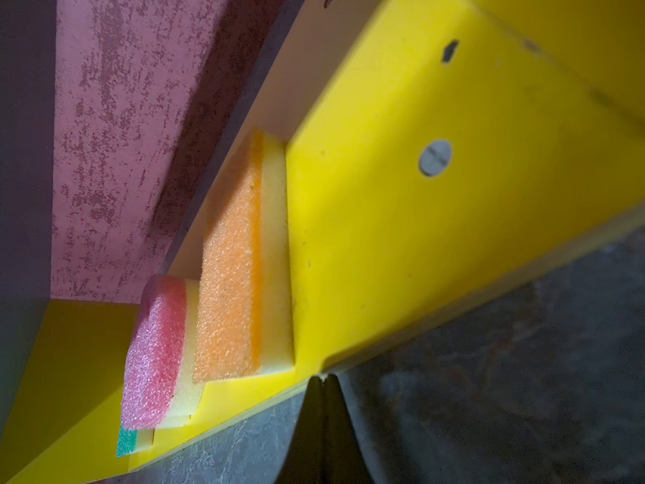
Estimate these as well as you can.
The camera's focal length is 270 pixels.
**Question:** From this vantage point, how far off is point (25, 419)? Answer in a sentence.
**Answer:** The range from the camera to point (25, 419) is 29.5cm.

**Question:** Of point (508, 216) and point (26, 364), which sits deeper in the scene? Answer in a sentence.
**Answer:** Of point (508, 216) and point (26, 364), the one with the larger depth is point (26, 364).

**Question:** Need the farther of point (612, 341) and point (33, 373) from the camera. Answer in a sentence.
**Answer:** Of point (612, 341) and point (33, 373), the one farther from the camera is point (33, 373).

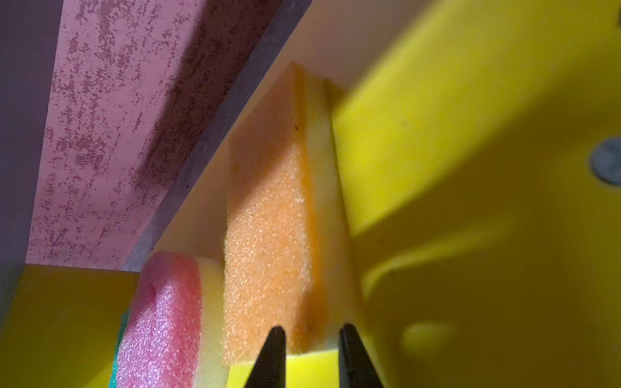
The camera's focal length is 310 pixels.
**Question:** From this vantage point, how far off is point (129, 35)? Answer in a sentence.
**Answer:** The range from the camera to point (129, 35) is 29.0cm.

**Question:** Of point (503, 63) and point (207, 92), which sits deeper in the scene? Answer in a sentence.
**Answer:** Of point (503, 63) and point (207, 92), the one with the larger depth is point (207, 92).

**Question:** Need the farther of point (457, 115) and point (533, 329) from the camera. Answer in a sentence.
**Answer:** Of point (457, 115) and point (533, 329), the one farther from the camera is point (457, 115).

